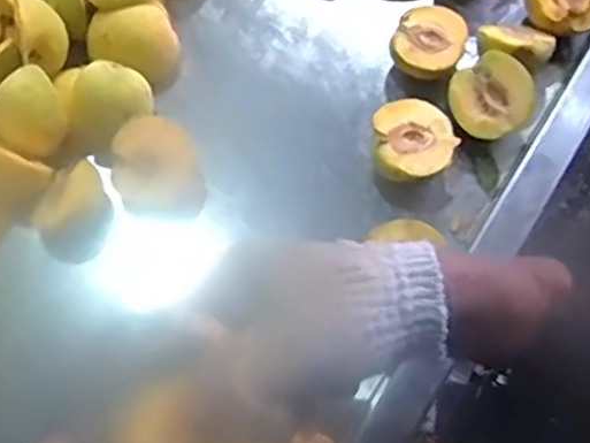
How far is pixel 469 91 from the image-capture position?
1.744 feet

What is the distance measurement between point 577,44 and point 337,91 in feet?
0.621

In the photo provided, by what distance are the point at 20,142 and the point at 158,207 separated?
0.106 m

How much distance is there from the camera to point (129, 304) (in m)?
0.502

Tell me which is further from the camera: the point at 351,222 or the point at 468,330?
the point at 351,222

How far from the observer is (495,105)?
531mm

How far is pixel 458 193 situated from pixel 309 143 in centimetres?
11.3

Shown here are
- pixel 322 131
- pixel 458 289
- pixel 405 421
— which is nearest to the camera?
pixel 458 289

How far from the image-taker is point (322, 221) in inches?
20.52

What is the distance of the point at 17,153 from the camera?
0.510 meters

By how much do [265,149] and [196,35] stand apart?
119 mm

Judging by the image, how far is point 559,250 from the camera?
0.932 m

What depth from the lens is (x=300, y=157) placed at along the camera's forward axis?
0.542 metres

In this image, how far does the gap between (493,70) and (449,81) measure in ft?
0.102

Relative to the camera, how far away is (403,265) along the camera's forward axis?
0.326m

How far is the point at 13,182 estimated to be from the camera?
0.484 meters

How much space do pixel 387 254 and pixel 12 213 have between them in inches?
11.57

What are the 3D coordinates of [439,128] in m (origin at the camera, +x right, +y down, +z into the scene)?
(0.099, -0.064, 0.520)

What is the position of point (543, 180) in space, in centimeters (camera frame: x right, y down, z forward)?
(15.7, -2.6, 48.3)

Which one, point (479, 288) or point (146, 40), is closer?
point (479, 288)

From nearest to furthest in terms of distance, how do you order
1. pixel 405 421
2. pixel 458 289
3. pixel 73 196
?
pixel 458 289 < pixel 405 421 < pixel 73 196

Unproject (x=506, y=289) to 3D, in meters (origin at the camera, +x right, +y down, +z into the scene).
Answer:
(0.093, 0.030, 0.330)

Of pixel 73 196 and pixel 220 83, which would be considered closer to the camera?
pixel 73 196
